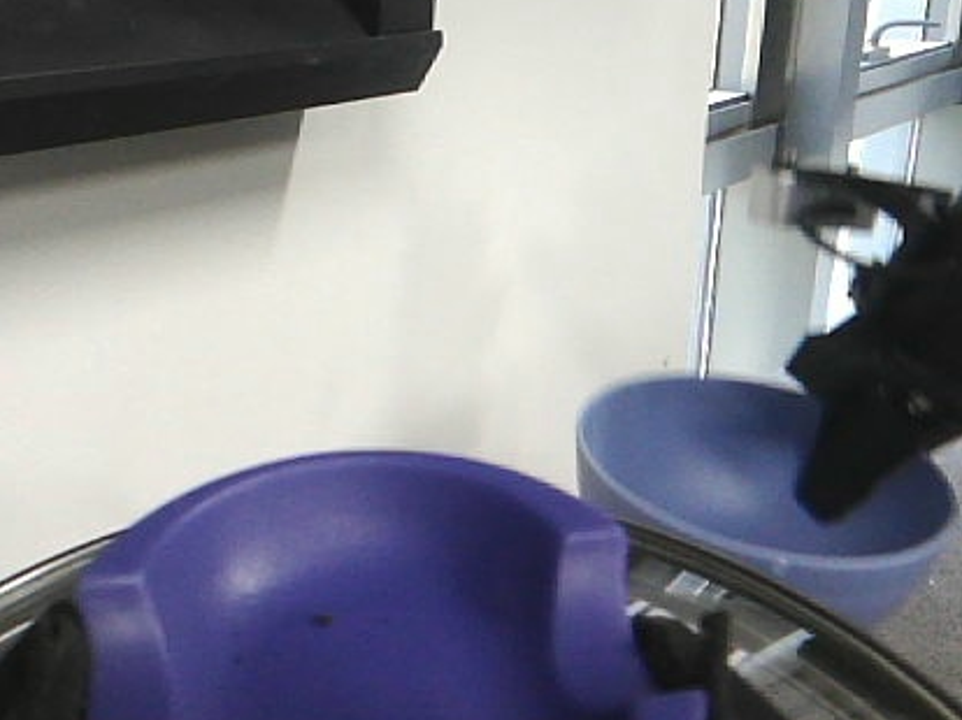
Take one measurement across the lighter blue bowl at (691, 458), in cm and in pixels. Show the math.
Actual size: about 15.8 cm
Edges: (591, 404), (936, 554)
Size in the image = sqrt((936 - 591)^2 + (554 - 404)^2) = 376 px
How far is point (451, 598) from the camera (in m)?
0.125
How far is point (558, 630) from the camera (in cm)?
11.6
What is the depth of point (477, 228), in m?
0.608
